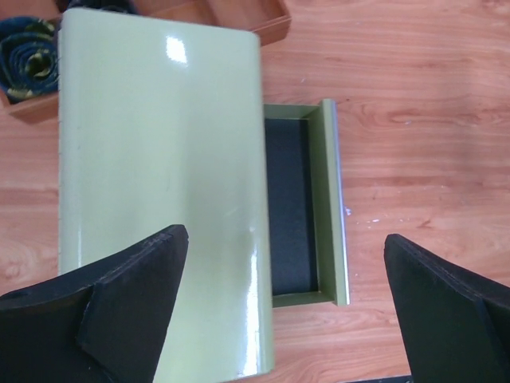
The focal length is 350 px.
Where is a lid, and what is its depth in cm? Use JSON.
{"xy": [162, 120], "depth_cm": 25.5}
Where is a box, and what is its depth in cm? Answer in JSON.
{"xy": [260, 16], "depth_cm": 46.9}
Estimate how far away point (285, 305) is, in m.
0.41
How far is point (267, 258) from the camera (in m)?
0.28
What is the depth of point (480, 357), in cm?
7.5
